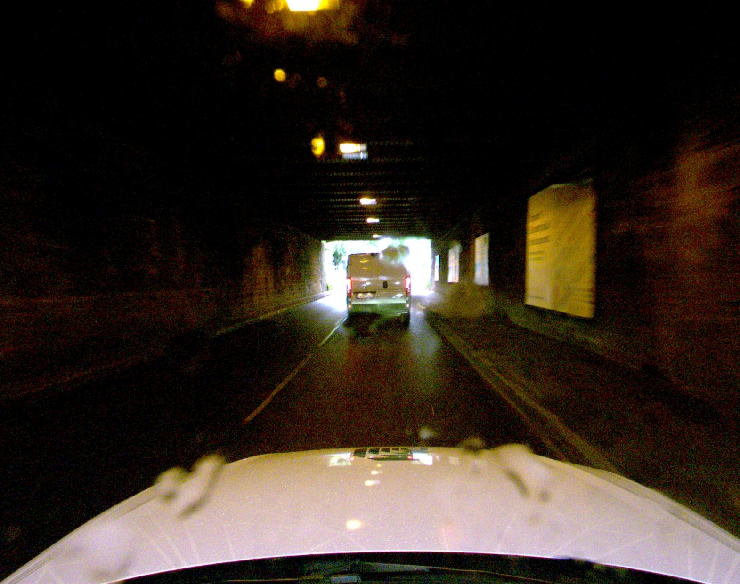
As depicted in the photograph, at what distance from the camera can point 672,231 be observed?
210 inches

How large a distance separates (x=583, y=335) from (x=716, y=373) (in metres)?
3.20

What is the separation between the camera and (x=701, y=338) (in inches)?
190

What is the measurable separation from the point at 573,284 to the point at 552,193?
85.3 inches

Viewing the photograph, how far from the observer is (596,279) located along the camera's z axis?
729cm

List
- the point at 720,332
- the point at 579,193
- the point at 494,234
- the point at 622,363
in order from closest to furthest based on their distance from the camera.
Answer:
1. the point at 720,332
2. the point at 622,363
3. the point at 579,193
4. the point at 494,234

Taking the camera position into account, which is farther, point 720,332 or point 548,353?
point 548,353

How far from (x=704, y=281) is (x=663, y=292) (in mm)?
728

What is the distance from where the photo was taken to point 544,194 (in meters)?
9.63

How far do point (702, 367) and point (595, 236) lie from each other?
300 centimetres

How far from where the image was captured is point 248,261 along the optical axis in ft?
56.5

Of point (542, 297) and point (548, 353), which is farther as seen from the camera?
point (542, 297)

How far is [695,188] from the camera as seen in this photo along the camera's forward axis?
16.1 feet

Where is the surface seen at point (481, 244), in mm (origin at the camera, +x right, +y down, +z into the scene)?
(4068, -1705, 16476)

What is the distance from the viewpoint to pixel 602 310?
23.4ft

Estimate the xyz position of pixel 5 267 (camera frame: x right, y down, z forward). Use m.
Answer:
(-4.97, -0.35, 6.39)

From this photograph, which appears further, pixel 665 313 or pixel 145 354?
pixel 145 354

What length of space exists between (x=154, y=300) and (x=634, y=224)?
9548mm

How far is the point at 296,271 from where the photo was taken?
2604 centimetres

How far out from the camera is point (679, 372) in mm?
5191

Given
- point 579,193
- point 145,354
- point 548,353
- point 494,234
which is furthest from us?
point 494,234

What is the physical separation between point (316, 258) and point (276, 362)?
25.7 meters

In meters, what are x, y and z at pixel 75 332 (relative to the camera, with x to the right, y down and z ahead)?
(-4.86, 0.65, 7.75)
